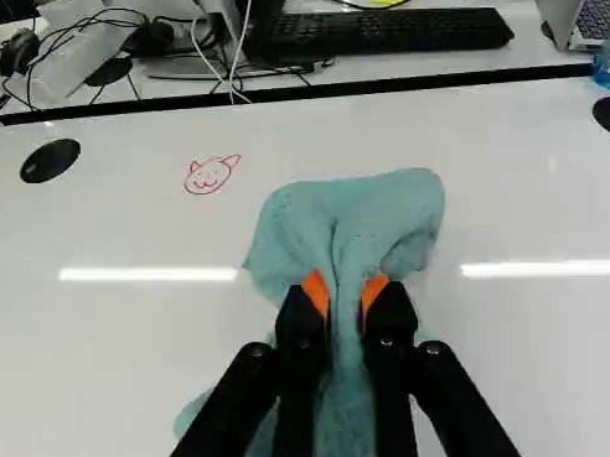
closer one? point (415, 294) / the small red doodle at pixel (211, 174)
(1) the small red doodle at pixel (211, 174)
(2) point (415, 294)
(2) point (415, 294)
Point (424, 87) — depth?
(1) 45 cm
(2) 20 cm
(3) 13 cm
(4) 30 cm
(1) 45 cm
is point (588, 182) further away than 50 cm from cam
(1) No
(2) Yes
(1) No
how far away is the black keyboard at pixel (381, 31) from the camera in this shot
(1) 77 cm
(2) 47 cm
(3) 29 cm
(2) 47 cm
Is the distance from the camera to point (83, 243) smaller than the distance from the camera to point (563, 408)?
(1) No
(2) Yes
(1) No
